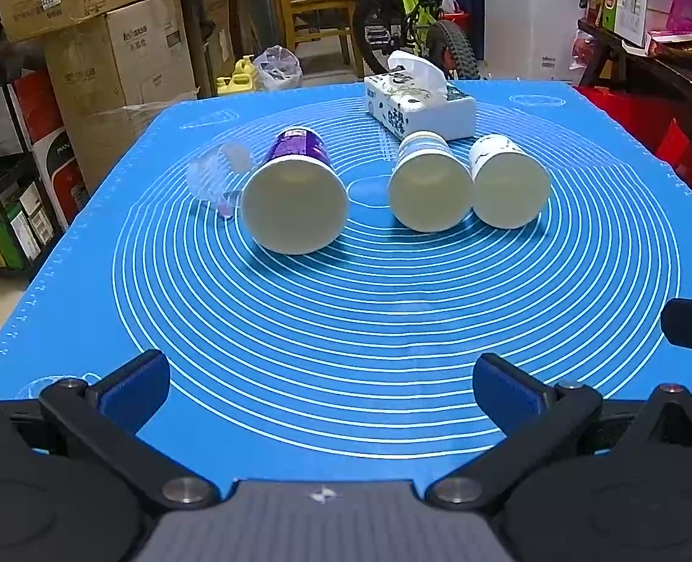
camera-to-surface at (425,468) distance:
0.220 meters
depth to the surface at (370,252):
0.356 meters
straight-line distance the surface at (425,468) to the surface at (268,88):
1.822 meters
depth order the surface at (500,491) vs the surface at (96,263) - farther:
the surface at (96,263)
